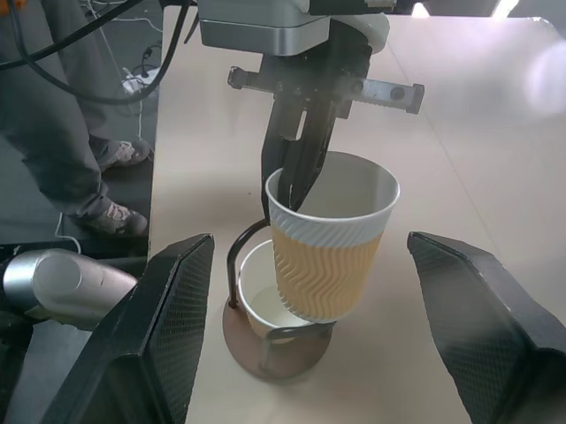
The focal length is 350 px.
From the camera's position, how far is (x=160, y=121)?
45.4 centimetres

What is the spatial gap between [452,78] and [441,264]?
61.3cm

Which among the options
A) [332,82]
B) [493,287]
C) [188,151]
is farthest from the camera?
[188,151]

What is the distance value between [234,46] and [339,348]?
0.278 m

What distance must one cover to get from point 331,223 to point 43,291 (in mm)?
374

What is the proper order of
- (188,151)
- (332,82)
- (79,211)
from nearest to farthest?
1. (332,82)
2. (188,151)
3. (79,211)

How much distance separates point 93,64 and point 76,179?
32.3 cm

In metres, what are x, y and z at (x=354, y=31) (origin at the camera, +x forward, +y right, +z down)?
(0.163, 0.035, -0.086)

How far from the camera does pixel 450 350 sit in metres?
0.079

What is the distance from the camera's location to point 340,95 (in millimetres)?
172

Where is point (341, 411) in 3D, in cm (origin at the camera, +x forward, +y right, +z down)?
(29.5, 5.3, 16.9)

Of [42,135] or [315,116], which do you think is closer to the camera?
[315,116]

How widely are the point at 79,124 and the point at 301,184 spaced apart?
904 mm

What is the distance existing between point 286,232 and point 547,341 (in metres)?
0.135

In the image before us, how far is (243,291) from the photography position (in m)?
0.302

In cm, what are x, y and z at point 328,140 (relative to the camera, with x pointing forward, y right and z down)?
(18.8, 2.6, -3.9)

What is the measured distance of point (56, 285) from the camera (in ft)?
1.315

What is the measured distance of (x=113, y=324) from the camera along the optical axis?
0.205ft

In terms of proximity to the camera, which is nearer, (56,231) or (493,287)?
(493,287)

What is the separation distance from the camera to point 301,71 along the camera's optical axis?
0.172 m

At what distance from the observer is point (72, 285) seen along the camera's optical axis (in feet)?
1.366

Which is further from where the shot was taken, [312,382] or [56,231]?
[56,231]

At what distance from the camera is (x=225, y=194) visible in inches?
15.98
